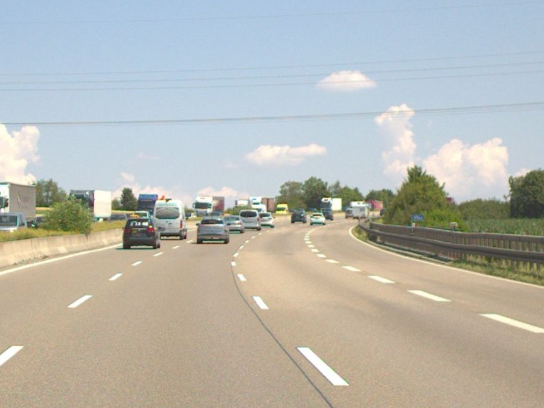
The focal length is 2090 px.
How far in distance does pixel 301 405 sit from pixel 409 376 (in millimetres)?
3690

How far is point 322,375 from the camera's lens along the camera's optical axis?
21.8 m

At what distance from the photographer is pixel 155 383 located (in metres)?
19.9

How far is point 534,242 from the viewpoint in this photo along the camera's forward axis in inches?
2498

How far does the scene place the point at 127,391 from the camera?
19141 millimetres

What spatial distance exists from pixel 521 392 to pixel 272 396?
8.15 feet

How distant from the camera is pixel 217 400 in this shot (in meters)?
18.4

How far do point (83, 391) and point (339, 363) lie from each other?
501cm

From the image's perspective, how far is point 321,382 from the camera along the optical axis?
20489mm

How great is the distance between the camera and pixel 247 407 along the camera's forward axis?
58.2ft

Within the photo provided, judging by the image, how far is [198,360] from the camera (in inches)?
932

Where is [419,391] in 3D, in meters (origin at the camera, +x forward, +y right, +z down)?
(19.58, 1.37, 1.74)

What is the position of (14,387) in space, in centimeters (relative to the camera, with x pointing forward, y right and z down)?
(1962, -242, 172)

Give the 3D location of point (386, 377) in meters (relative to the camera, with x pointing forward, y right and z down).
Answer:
(21.35, 1.17, 1.76)

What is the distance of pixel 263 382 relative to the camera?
2061 centimetres
